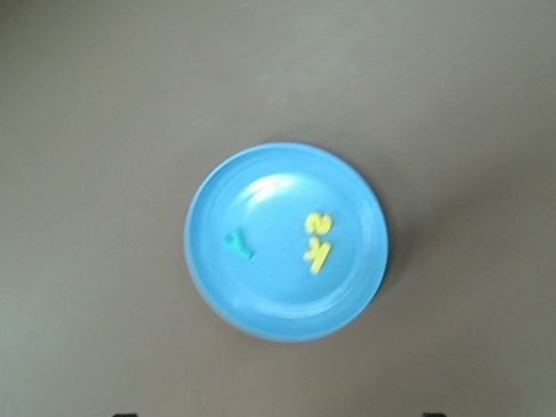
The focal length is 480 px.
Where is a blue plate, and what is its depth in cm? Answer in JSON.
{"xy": [287, 231], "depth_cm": 47.5}
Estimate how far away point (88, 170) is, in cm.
48.4
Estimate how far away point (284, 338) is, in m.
0.491
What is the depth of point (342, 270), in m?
0.479
